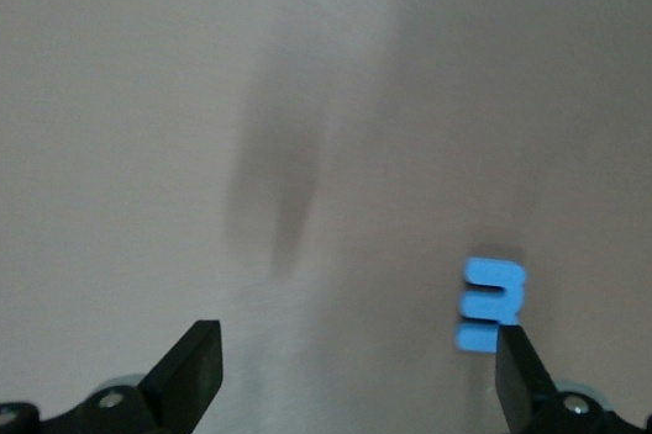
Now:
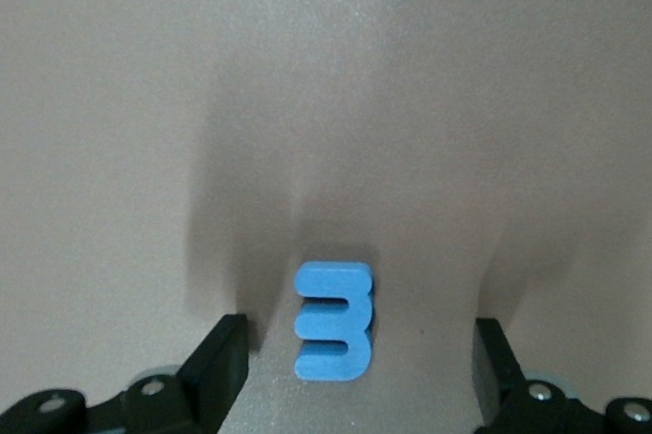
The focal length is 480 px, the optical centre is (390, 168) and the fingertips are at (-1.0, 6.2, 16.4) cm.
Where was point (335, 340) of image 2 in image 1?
[491, 320]
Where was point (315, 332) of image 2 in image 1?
[478, 311]
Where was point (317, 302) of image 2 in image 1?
[481, 289]
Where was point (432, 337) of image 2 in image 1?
[560, 323]
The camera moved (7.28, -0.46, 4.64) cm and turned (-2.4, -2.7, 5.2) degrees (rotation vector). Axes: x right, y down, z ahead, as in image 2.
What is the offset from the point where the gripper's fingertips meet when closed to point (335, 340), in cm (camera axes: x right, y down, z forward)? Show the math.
Match in image 1: (491, 320)
Lens distortion: small
With the camera's turn undone = (491, 320) rotated by (2.4, 2.7, -5.2) degrees = (526, 289)
Shift in x = 526 - 335 = 191 px
Pixels from centre = 526 - 390 = 136 px
Depth = (focal length * move right - pixels from centre * move ahead) / shift = (480 * 7.28 - 136 * 4.64) / 191 = (3494.4 - 631.04) / 191 = 2863.36 / 191 = 15.0 cm
Right of the camera = (x - centre x) * depth / focal length = (335 - 390) * 15.0 / 480 = -1.7 cm
Down from the camera = (y - centre y) * depth / focal length = (340 - 168) * 15.0 / 480 = 5.4 cm
From the fingertips = (right, down, depth) - fingertips = (-1.7, 5.4, 15.0) - (-1.0, 6.2, 16.4) = (-0.7, -0.8, -1.4) cm
Would the fingertips close on that exact spot? yes
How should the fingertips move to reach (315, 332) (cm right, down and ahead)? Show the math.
Match in image 1: (478, 311)
Lens distortion: small
With the camera's turn undone = (478, 311) rotated by (2.4, 2.7, -5.2) degrees = (512, 281)
Shift in x = 512 - 315 = 197 px
Pixels from centre = 512 - 390 = 122 px
Depth = (focal length * move right - pixels from centre * move ahead) / shift = (480 * 7.28 - 122 * 4.64) / 197 = (3494.4 - 566.08) / 197 = 2928.32 / 197 = 14.9 cm
Right of the camera = (x - centre x) * depth / focal length = (315 - 390) * 14.9 / 480 = -2.3 cm
Down from the camera = (y - centre y) * depth / focal length = (332 - 168) * 14.9 / 480 = 5.1 cm
From the fingertips = (right, down, depth) - fingertips = (-2.3, 5.1, 14.9) - (-1.0, 6.2, 16.4) = (-1.3, -1.1, -1.5) cm
Would the fingertips close on that exact spot? maybe
